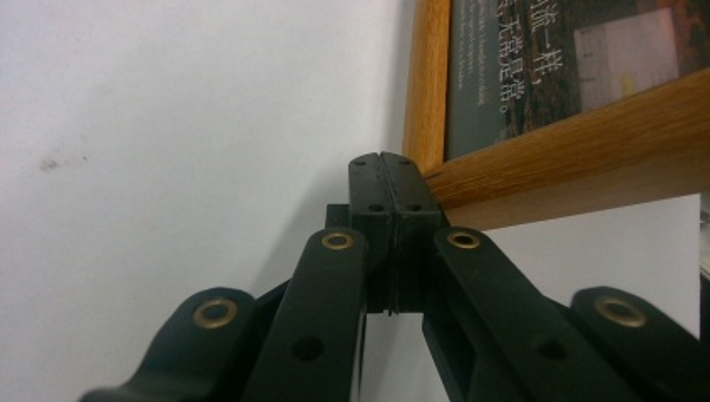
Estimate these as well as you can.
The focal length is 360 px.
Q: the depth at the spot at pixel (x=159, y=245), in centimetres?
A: Around 10cm
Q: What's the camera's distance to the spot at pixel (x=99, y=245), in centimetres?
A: Around 9cm
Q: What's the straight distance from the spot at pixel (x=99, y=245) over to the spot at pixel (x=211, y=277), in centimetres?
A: Around 3cm
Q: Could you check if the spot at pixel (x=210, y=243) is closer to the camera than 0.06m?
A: No
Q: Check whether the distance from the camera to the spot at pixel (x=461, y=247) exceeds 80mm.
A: No
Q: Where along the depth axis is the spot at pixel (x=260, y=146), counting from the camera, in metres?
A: Around 0.11m
